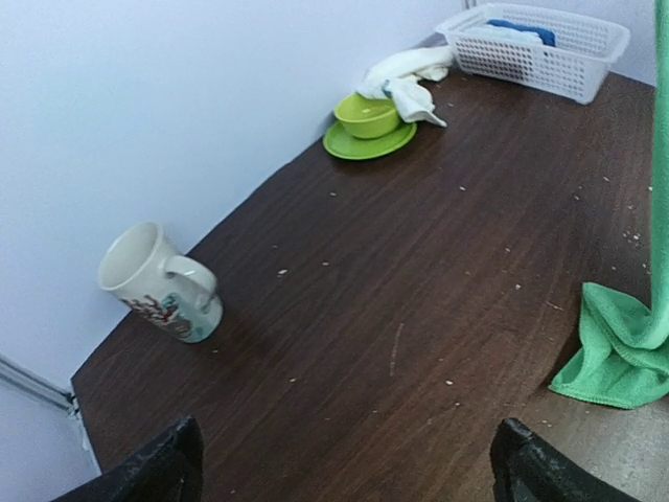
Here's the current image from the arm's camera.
Operator: In the camera view, which side of the patterned mug, left or right, faces toward the gripper? Format: JSON
Robot: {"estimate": "right"}
Operator: Would turning the camera left reduce the error in centring the patterned mug? Format: JSON
Robot: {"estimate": "yes"}
